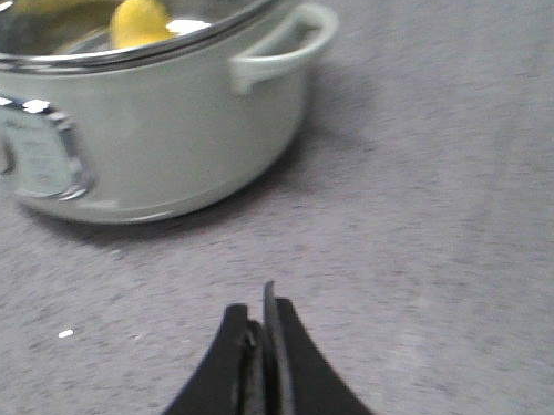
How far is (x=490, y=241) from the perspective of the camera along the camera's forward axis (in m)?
0.362

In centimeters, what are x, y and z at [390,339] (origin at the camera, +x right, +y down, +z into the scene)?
(6.4, 7.5, 31.6)

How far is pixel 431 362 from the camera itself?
30.5 centimetres

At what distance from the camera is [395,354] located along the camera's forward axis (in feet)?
1.014

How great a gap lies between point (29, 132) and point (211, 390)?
0.263 metres

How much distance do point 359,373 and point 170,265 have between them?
13.9 cm

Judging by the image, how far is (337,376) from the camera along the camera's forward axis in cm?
8.5

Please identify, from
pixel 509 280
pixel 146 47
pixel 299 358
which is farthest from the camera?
pixel 509 280

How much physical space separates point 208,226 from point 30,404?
0.154 meters

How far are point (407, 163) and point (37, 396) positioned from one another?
11.57 inches

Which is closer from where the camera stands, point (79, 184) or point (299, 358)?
point (299, 358)

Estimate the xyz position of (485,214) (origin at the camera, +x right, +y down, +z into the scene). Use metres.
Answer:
(0.141, 0.004, 0.379)

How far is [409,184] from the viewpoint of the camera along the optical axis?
402 millimetres

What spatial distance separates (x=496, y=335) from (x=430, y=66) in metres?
0.279

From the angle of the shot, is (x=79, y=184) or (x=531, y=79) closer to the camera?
(x=79, y=184)

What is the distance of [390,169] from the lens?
41.5 cm

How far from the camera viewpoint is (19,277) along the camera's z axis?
0.357 m

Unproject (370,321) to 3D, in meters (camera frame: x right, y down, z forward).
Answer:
(0.054, 0.067, 0.324)

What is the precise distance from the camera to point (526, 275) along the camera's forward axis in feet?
1.126

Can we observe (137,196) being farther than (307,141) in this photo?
No

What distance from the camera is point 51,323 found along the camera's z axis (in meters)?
0.332

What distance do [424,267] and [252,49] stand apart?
0.172m

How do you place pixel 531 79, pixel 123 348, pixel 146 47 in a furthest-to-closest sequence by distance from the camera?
pixel 531 79, pixel 123 348, pixel 146 47
